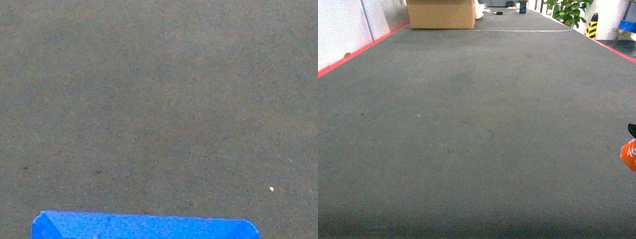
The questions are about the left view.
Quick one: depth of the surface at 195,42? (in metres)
0.579 metres
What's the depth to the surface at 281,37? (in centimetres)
58.9 centimetres
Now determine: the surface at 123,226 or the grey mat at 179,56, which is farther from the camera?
the grey mat at 179,56
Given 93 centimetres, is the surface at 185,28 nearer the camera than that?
yes
